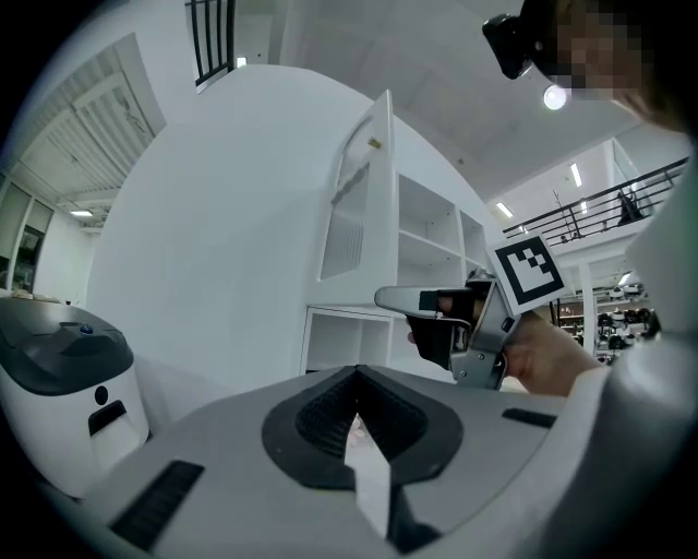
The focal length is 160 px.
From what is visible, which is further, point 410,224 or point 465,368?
point 410,224

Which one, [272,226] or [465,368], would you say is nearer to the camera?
[465,368]

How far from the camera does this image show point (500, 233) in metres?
1.475

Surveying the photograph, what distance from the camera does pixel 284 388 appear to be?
2.93 inches

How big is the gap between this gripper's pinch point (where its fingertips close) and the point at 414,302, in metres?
0.085

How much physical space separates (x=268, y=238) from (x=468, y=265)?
3.216 feet

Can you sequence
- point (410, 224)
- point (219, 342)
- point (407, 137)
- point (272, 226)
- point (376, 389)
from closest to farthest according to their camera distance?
point (376, 389)
point (219, 342)
point (272, 226)
point (410, 224)
point (407, 137)

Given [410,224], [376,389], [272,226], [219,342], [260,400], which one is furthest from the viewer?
[410,224]

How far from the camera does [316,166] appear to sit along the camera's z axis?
730 mm

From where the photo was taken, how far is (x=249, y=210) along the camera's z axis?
59.1 cm

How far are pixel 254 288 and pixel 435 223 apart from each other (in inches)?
39.97

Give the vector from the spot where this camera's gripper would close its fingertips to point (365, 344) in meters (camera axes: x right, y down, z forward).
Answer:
(0.051, 0.212, 0.549)

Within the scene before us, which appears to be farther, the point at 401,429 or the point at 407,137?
the point at 407,137

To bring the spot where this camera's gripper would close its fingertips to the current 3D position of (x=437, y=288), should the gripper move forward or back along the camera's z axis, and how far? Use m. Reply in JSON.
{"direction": "forward", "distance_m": 0.042}

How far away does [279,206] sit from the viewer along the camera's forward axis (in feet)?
2.066

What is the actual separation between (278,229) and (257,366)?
0.521 meters

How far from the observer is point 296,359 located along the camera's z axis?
41.7cm

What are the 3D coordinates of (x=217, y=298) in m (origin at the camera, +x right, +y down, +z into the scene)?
(-0.490, 0.065, 0.503)

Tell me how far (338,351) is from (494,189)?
19.354 ft

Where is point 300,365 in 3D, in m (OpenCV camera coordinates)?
(-0.141, 0.232, 0.413)

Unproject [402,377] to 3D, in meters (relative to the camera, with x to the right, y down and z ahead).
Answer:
(0.030, 0.057, 0.087)

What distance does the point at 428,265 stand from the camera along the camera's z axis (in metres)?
0.889

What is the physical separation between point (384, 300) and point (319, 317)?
53.3cm

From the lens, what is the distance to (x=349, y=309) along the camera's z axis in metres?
0.482

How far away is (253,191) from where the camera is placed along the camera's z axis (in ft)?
2.002

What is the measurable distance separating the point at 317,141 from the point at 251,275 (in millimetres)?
837

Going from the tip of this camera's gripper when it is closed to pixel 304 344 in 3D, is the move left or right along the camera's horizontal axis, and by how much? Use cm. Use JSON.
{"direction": "left", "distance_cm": 13.8}
